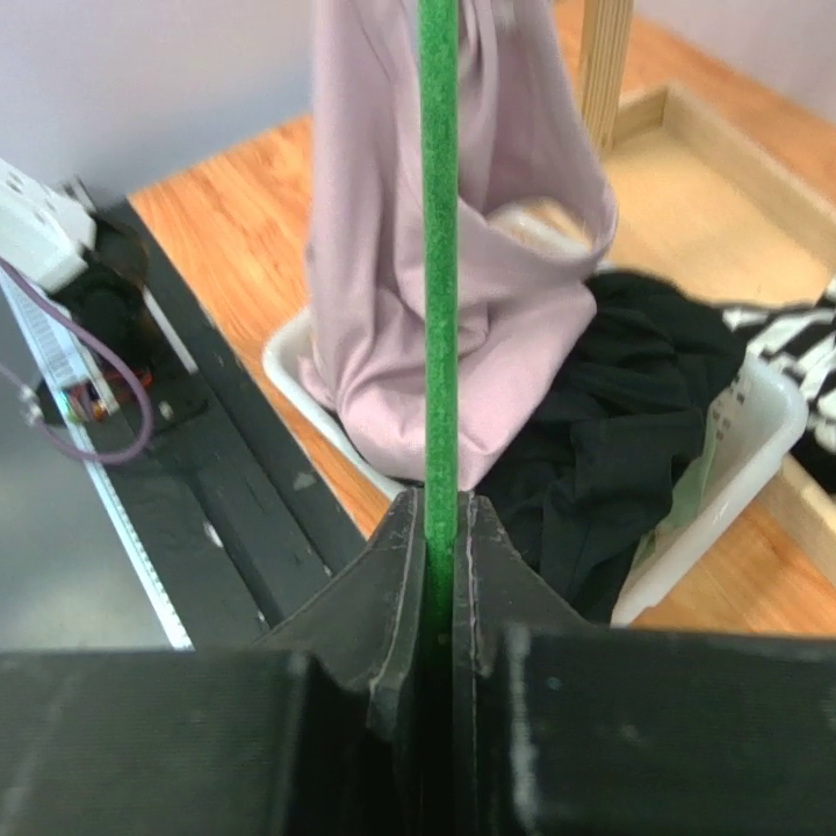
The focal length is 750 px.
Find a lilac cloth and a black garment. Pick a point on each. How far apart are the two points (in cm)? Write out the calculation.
Lilac cloth: at (518, 286), depth: about 47.9 cm
Black garment: at (579, 483), depth: about 42.1 cm
Gap in the image plane: about 12.4 cm
Depth gap = 47.9 - 42.1 = 5.8 cm
Total distance = sqrt(gap in the image plane^2 + depth gap^2) = sqrt(12.4^2 + 5.8^2) = 13.7 cm
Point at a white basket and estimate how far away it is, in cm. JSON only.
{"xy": [759, 410], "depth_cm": 53.4}
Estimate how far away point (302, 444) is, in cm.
66.6
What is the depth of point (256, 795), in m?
0.031
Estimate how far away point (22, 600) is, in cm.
59.8
